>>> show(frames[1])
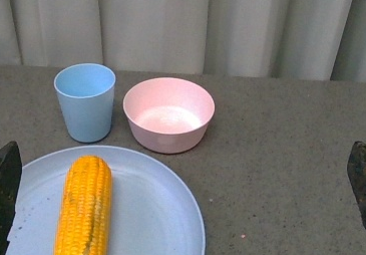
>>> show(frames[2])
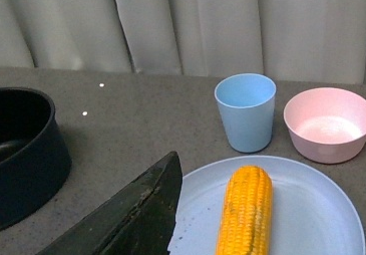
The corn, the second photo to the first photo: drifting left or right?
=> left
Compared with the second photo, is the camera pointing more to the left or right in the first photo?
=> right
